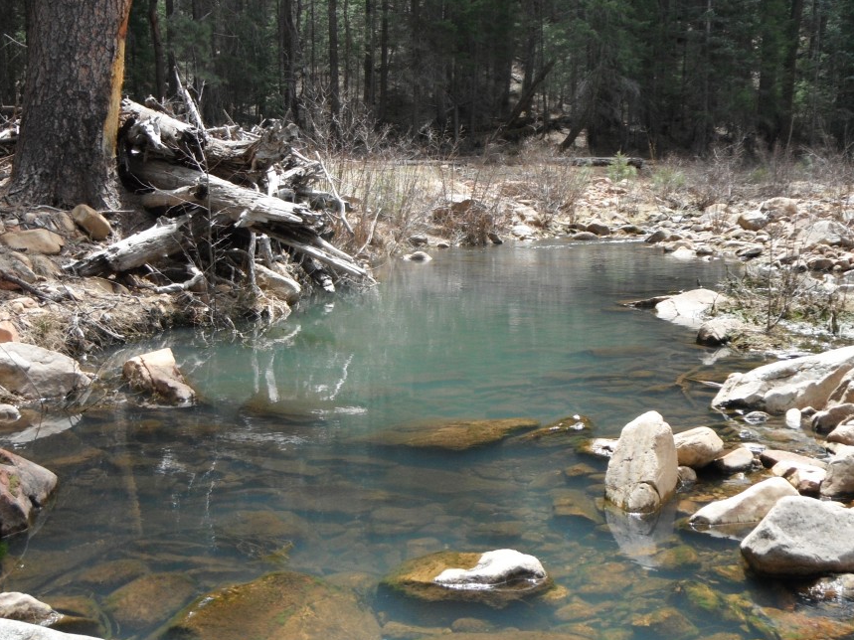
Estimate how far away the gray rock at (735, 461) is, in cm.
456.6
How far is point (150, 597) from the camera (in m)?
3.238
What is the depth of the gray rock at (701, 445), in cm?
453.1
